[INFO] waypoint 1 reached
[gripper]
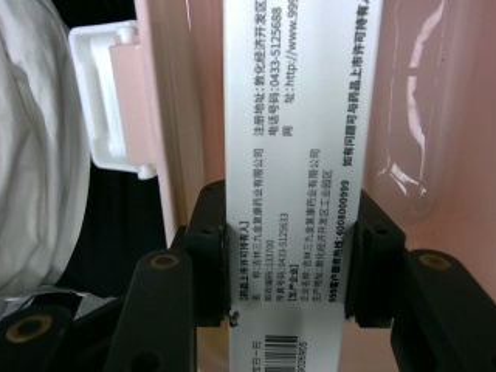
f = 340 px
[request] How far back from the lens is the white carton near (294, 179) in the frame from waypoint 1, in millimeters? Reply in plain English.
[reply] Roughly 77 mm from the viewpoint.
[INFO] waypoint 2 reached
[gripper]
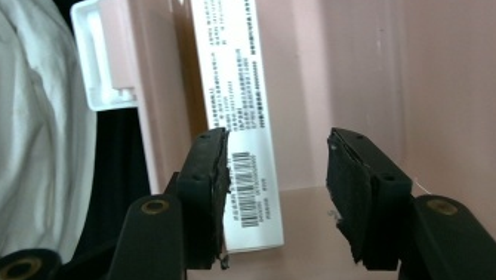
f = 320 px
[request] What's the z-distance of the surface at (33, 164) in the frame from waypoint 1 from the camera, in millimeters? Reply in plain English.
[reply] Roughly 256 mm.
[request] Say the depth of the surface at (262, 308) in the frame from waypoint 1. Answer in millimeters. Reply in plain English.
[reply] 87 mm from the camera.
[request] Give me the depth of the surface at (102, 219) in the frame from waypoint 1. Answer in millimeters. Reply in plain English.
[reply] It's 325 mm away.
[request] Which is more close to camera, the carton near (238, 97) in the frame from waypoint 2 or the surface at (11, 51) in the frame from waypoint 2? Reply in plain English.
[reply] The nearer one is the carton near (238, 97) in the frame from waypoint 2.
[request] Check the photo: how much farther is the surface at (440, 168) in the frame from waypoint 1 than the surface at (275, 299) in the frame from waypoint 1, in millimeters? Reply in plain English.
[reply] Roughly 133 mm.
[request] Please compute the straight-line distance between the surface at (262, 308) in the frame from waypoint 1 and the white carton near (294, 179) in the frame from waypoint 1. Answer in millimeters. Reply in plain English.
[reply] Estimated: 35 mm.
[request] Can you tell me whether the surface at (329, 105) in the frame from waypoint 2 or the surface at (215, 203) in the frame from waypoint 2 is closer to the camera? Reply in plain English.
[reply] the surface at (215, 203) in the frame from waypoint 2
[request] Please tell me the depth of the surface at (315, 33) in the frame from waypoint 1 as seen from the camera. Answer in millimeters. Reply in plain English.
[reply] It's about 68 mm away.
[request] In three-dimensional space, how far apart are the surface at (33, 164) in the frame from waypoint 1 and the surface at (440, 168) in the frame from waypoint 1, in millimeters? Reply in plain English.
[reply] Close to 293 mm.
